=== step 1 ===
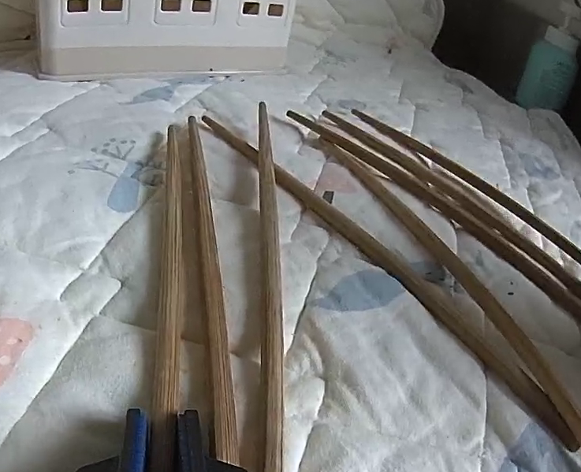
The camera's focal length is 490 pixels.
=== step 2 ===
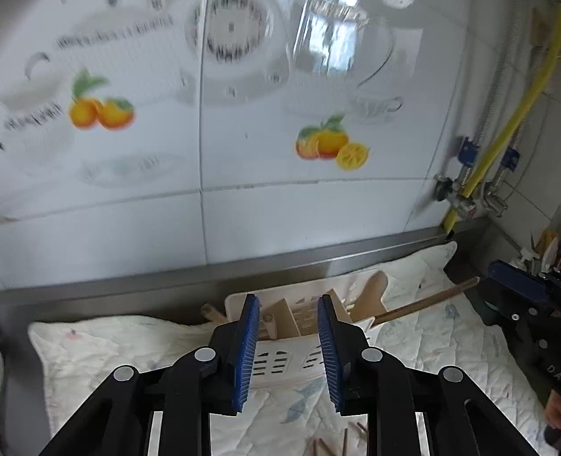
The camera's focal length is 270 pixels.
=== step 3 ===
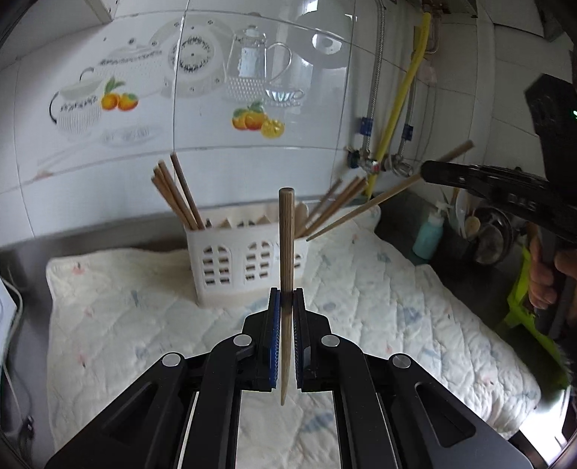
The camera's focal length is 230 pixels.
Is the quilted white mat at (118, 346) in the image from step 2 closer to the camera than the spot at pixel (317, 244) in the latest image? yes
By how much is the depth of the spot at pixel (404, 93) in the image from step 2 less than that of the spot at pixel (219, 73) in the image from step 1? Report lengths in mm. 66 mm
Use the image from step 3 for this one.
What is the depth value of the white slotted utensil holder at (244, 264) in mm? 327 mm
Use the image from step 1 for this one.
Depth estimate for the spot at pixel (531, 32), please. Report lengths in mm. 604 mm
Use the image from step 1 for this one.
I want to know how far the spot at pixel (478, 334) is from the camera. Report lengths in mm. 178 mm
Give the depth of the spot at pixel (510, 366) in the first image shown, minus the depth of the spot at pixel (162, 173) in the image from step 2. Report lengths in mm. -77 mm
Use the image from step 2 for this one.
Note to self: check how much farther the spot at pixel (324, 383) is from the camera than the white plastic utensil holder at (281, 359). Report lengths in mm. 65 mm
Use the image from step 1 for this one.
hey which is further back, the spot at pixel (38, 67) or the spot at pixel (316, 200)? the spot at pixel (38, 67)
